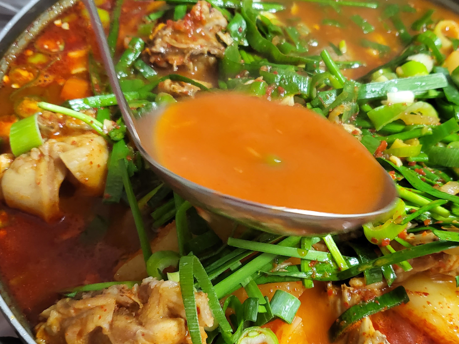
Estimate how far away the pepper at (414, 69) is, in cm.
40.1
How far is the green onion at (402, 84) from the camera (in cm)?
39.0
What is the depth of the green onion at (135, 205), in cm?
31.4
